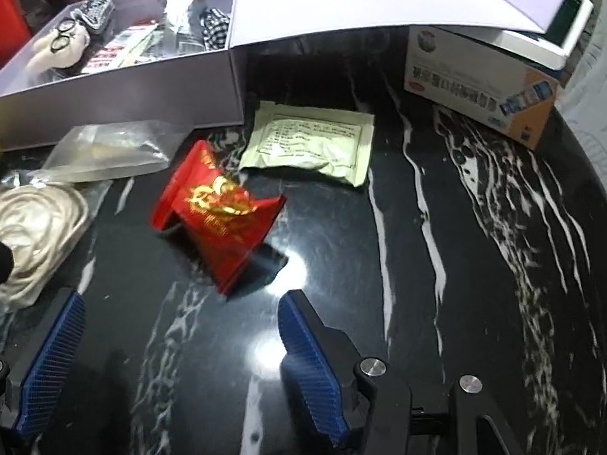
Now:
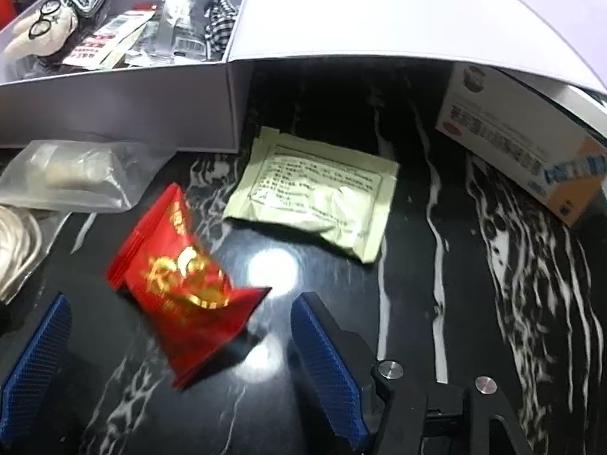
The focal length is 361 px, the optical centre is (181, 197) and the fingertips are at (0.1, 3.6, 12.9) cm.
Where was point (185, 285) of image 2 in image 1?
[221, 201]
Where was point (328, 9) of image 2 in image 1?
[304, 2]
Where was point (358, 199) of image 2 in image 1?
[345, 142]
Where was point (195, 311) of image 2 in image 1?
[231, 219]
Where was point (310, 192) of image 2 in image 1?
[306, 141]
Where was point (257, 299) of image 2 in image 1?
[277, 208]
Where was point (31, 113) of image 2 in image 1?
[62, 110]
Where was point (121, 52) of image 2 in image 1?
[133, 59]
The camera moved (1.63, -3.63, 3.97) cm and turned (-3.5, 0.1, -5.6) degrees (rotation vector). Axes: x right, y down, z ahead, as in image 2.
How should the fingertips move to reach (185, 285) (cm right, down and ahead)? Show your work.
In image 1: (221, 201)
Lens distortion: small
Without the rotation = (221, 201) rotated by (3.5, -0.1, 5.6) degrees = (221, 183)
Shift in y = 183 - 285 = -102 px
Pixels from centre = 183 - 197 = -14 px
Depth = (focal length · move down - pixels from centre · move ahead) / shift = (361 · (-3.63) - (-14) · 3.97) / (-102) = (-1310.43 - (-55.58)) / (-102) = -1254.85 / (-102) = 12.3 cm
Right of the camera = (x - centre x) · depth / focal length = (185 - 181) · 12.3 / 361 = 0.1 cm
Down from the camera = (y - centre y) · depth / focal length = (285 - 197) · 12.3 / 361 = 3.0 cm
From the fingertips = (right, down, depth) - fingertips = (0.1, 3.0, 12.3) - (0.1, 3.6, 12.9) = (0.0, -0.6, -0.6) cm
Between the fingers? yes
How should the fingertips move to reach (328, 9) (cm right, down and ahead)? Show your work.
In image 1: (304, 2)
Lens distortion: too large to triangulate
Depth by eye ≈ 16.7 cm
Right of the camera ≈ 8.1 cm
Down from the camera ≈ -10.3 cm
From the fingertips = (right, down, depth) - fingertips = (8.1, -10.3, 16.7) - (0.1, 3.6, 12.9) = (8.0, -13.9, 3.8) cm
Between the fingers? no
